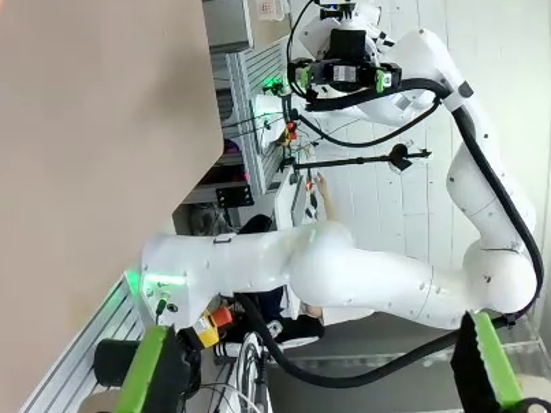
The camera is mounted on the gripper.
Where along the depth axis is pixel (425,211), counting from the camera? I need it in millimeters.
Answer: 3667 millimeters.
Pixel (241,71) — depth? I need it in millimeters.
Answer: 1853 millimeters.
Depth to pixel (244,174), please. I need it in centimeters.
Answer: 208.1 centimeters.
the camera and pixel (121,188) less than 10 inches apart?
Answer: No.
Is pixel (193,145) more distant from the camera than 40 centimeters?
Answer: Yes.
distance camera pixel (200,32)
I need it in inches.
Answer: 35.5 inches.
